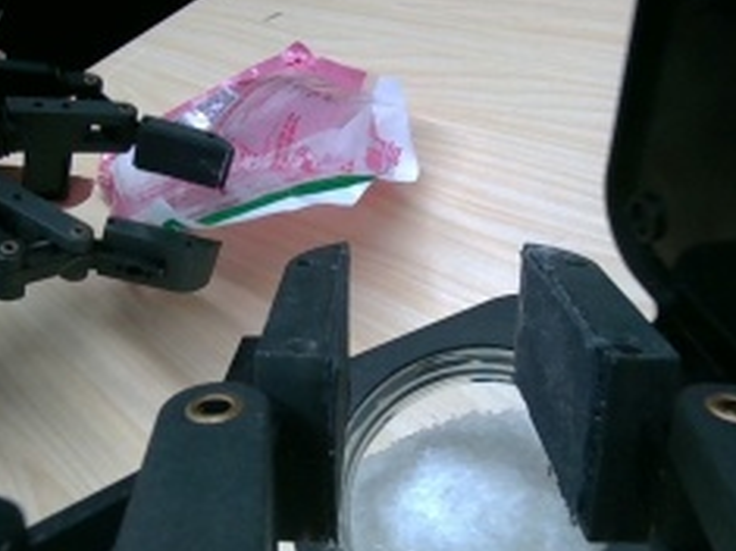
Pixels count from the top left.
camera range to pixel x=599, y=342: 7.5cm
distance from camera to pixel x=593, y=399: 7.5cm
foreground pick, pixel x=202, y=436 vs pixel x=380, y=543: pixel x=202, y=436
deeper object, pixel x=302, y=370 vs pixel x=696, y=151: pixel x=696, y=151
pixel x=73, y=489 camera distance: 25.7cm
